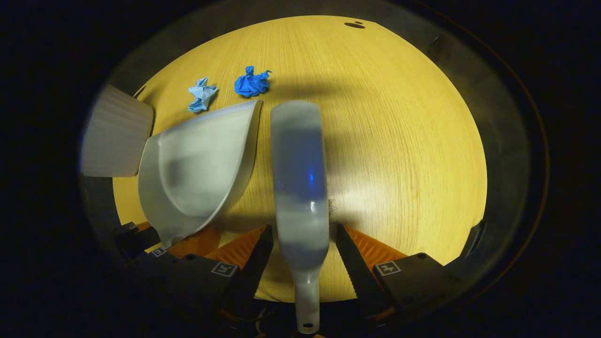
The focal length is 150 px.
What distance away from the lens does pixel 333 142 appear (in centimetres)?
14.3

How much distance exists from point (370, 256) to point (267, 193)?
11.1 centimetres

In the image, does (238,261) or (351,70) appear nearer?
(238,261)

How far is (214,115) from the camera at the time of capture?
15.2cm

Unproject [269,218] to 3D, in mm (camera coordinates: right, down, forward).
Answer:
(-32, 52, 142)

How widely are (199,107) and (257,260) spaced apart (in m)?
0.200

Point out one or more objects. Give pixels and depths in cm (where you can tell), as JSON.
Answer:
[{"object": "desk", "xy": [399, 117], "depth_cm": 13.8}, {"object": "small broom", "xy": [300, 188]}]

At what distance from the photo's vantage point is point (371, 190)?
13.6cm

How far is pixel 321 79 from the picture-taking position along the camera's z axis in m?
0.149

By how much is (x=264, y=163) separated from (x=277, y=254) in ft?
0.361

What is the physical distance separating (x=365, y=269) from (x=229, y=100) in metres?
0.231

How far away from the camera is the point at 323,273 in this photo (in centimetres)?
13.3

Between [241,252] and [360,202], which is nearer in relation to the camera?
[241,252]

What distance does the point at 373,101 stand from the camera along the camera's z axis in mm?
142

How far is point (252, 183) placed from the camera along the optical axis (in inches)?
5.74

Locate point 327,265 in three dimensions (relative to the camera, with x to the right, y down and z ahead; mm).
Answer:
(29, 116, 134)

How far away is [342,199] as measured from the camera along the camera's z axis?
138 mm

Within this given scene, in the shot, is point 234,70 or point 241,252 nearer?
point 241,252
